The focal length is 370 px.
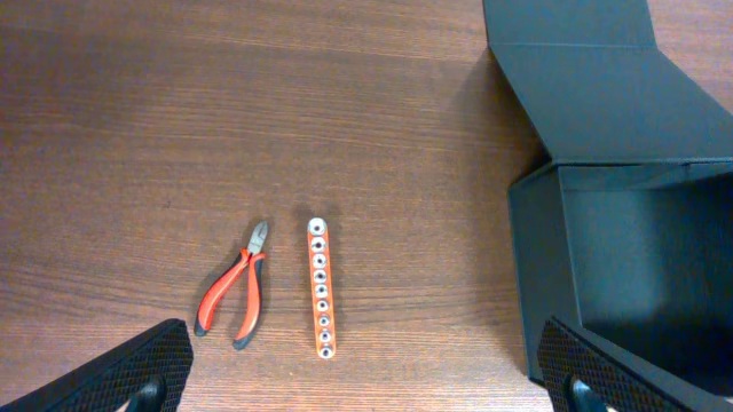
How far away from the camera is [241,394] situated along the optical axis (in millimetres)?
314

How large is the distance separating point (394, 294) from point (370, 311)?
0.088ft

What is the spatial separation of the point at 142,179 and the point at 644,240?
19.50 inches

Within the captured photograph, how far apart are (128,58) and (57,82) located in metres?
0.069

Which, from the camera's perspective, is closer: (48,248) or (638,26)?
(48,248)

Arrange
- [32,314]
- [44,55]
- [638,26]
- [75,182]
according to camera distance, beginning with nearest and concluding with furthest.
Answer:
[32,314], [75,182], [44,55], [638,26]

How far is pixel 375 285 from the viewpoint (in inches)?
13.49

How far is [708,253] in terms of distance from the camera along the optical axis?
36.7cm

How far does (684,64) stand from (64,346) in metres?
0.694

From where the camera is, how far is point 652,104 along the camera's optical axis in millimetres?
347

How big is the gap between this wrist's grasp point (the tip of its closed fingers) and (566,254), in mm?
243

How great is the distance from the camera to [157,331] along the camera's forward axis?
83mm

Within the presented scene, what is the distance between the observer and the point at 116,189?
34.2 cm

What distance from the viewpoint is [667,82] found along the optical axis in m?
0.379

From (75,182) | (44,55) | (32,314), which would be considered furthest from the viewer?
(44,55)

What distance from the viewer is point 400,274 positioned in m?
0.347

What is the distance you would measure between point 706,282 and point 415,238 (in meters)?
0.297

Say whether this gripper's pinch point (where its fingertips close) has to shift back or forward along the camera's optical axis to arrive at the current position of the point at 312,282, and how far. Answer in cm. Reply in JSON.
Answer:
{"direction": "forward", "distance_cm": 22.9}

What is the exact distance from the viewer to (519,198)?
1.153 feet

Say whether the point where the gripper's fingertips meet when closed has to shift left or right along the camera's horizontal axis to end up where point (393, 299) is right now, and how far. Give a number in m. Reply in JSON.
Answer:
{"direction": "right", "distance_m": 0.024}

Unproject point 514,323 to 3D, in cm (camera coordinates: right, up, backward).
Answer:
(13.7, -10.9, -34.6)

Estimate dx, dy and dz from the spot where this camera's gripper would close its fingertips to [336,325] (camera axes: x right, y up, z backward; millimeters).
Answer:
(-27, -73, -237)

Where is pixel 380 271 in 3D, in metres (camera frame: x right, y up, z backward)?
(0.012, -0.060, -0.346)

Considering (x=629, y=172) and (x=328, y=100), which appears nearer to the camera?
(x=629, y=172)

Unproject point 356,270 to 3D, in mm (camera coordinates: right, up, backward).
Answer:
(-10, -59, -344)

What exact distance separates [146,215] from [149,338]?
0.304 m

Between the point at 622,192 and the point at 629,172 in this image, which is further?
the point at 622,192
